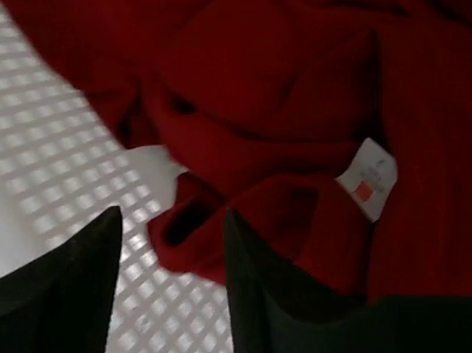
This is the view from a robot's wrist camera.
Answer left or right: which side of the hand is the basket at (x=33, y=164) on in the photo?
left
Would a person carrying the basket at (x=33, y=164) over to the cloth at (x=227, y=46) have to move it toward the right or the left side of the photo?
right
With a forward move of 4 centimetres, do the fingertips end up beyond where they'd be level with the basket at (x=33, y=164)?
no
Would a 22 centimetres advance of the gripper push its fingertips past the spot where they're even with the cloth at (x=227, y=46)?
yes
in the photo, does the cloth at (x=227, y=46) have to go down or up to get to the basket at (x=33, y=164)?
down
